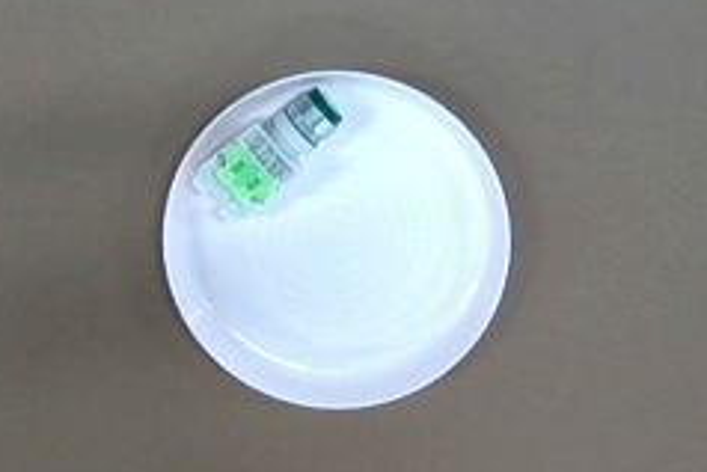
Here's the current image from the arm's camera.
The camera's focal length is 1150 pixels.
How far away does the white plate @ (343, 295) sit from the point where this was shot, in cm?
About 62.7 cm.
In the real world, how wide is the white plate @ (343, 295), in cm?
About 18.4 cm.
